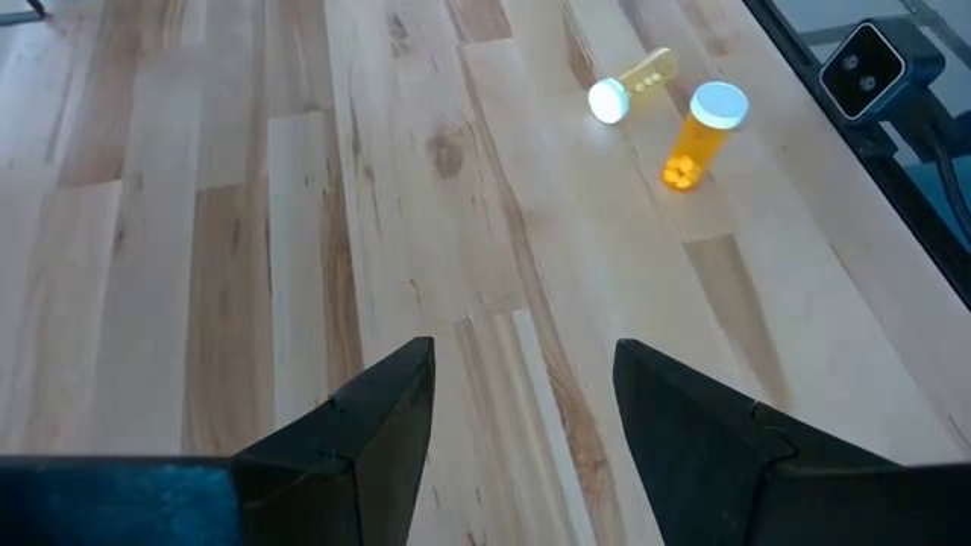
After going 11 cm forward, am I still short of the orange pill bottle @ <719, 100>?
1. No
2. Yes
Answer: 2
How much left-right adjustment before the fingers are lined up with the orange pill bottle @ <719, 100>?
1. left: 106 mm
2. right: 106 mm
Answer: 2
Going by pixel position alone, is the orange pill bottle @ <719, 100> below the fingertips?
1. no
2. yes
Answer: 1
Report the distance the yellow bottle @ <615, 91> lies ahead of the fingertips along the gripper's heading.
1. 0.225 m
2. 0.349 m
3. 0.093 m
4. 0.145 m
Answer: 1
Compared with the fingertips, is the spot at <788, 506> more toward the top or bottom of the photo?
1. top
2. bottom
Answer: 2
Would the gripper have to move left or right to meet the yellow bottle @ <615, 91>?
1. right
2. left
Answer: 1
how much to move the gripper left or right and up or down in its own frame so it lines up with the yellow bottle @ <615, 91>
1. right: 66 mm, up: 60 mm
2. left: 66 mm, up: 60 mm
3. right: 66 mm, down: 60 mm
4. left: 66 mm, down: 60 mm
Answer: 1
